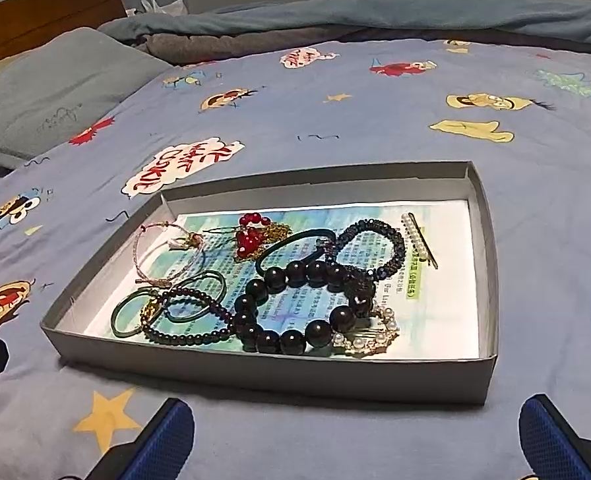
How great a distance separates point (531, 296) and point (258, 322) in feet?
0.55

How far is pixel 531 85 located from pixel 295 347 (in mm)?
624

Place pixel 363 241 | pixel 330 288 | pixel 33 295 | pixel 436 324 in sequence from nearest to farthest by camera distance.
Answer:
pixel 436 324
pixel 330 288
pixel 363 241
pixel 33 295

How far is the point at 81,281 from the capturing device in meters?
0.30

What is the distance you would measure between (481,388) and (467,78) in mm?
634

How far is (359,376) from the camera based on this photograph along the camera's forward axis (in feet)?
0.55

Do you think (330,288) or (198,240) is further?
(198,240)

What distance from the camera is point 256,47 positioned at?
1.14 meters

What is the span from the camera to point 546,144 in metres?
0.38

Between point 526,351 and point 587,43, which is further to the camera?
point 587,43

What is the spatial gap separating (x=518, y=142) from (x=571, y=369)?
0.30 m

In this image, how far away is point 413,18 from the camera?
1.01m

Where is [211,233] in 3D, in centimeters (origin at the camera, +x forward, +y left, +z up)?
(35.7, 7.5, 0.7)

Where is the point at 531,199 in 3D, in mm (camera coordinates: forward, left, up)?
(293, -191, 38)

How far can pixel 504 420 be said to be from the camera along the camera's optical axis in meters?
0.15

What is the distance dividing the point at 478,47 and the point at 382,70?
1.100ft

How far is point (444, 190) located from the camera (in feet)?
0.99

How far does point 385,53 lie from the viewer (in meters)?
0.89

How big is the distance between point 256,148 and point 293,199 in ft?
0.58

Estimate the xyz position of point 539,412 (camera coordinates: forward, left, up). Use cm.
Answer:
(8.6, -6.4, -4.5)

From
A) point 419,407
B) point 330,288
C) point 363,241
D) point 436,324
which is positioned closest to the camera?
point 419,407

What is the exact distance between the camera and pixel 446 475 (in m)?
0.14

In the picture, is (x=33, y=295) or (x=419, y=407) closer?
(x=419, y=407)
